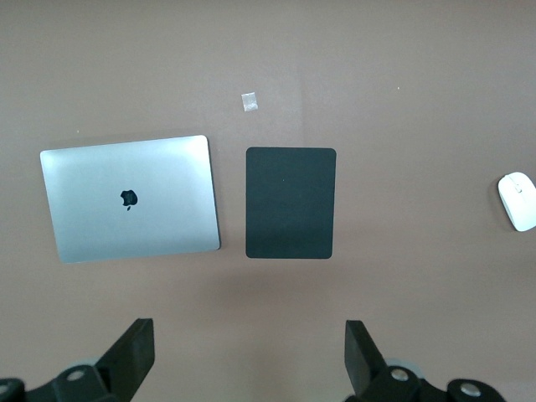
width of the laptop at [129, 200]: 21 cm
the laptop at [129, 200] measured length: 31 cm
